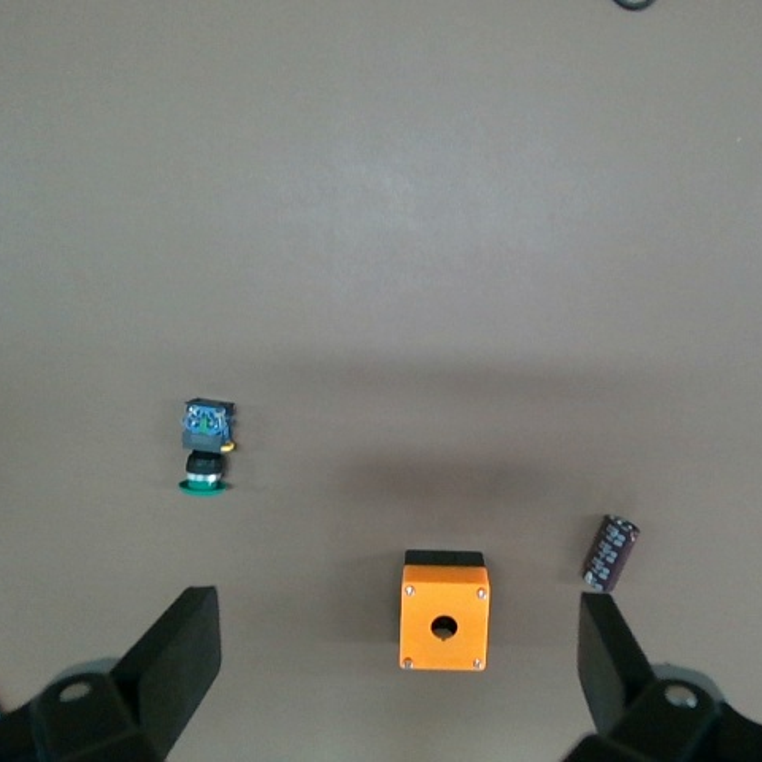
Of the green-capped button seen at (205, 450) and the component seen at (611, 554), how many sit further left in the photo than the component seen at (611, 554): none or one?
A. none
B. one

B

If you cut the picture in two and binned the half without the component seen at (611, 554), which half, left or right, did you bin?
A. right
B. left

B

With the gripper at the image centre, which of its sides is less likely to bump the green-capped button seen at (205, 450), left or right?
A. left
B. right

B

